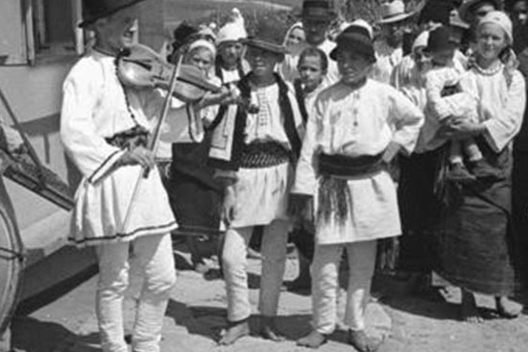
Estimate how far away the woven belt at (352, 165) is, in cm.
569.1
